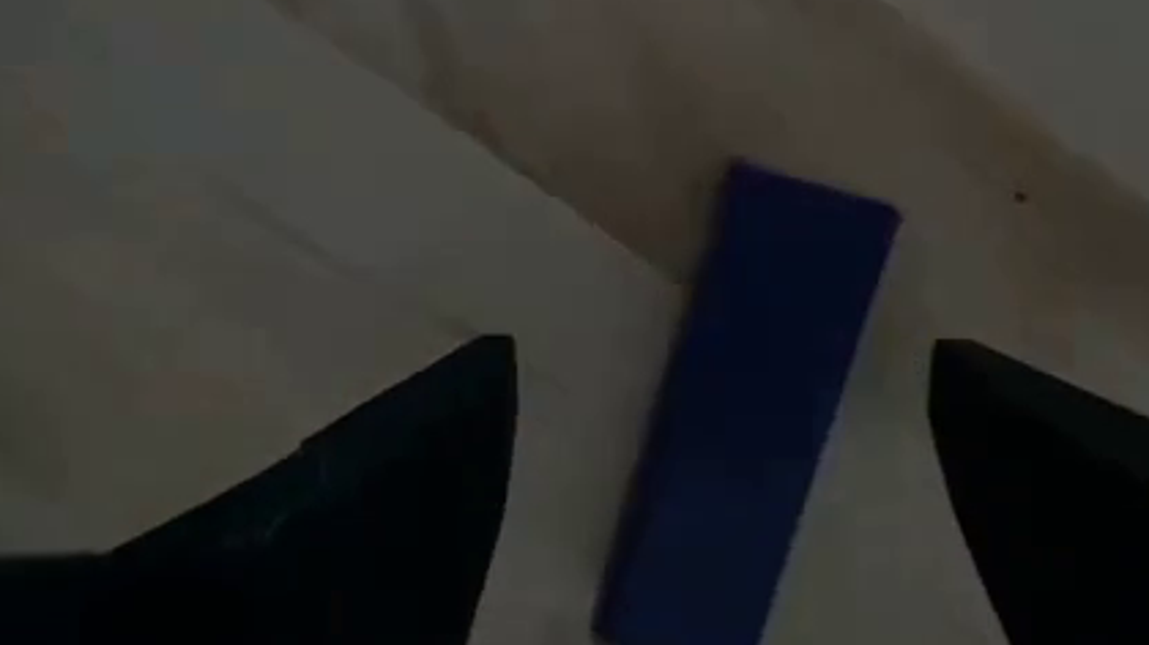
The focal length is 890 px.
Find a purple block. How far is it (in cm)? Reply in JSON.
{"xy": [750, 411], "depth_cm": 13.6}
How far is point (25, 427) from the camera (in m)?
0.15
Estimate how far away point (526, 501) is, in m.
0.15
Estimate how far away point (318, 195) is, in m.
0.14
